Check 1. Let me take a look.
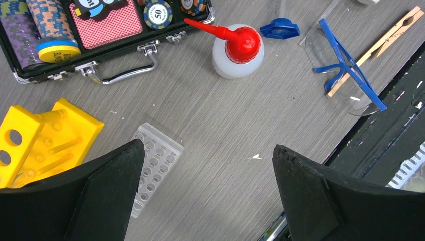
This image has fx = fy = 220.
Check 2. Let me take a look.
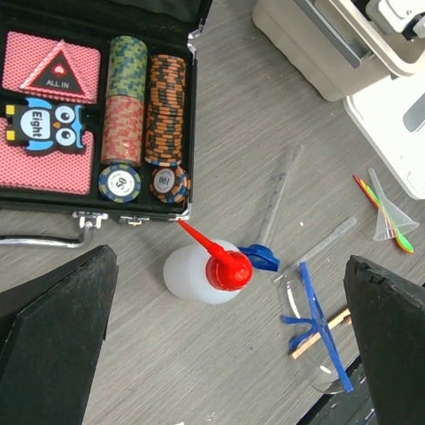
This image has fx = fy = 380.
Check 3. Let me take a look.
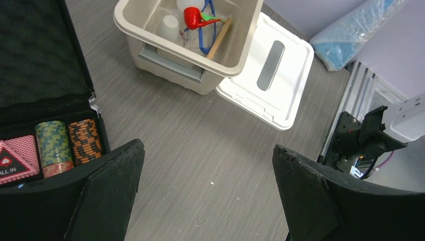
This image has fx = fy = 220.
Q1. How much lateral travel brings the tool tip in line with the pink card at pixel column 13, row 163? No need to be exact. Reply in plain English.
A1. 12 inches left to line up with the pink card at pixel column 13, row 163.

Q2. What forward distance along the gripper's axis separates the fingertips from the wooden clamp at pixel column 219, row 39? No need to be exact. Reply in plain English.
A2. 15 inches forward.

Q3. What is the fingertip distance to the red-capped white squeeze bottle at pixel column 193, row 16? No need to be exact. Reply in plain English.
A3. My estimate: 15 inches.

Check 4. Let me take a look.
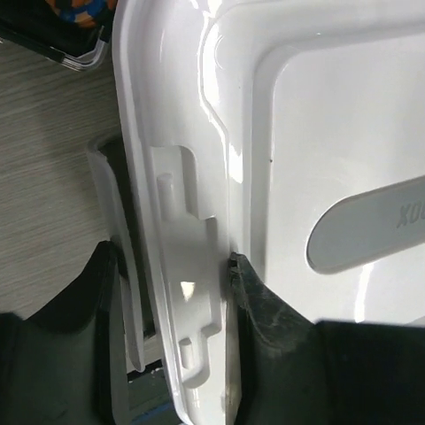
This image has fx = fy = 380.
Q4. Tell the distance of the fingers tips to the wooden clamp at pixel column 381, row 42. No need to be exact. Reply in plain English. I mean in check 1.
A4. It's 13 inches.

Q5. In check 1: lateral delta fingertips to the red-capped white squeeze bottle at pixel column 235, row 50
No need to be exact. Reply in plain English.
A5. That's 1 inch right.

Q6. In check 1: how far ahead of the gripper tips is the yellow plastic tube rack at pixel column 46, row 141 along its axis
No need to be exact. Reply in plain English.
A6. About 5 inches along the axis.

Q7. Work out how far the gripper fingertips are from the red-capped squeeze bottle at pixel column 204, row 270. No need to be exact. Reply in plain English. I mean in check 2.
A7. That's about 7 inches.

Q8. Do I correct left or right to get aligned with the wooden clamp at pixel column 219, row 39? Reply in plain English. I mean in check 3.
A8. Going by the photo, right.

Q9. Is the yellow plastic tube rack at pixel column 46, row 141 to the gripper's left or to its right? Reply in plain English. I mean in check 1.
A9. Pretty sure it's left.

